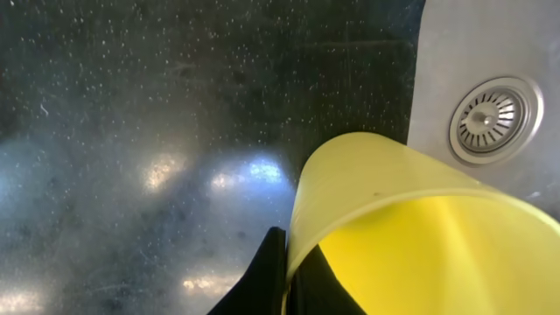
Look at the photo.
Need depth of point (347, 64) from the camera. ~127 millimetres
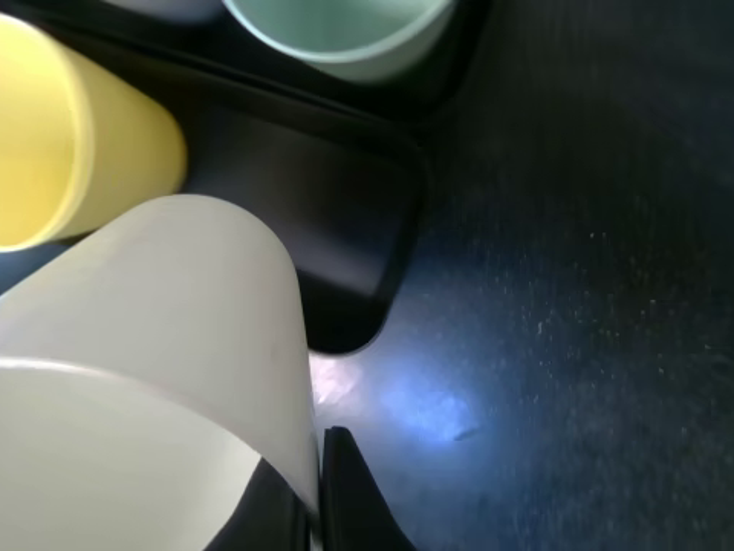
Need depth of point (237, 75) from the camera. ~206 millimetres
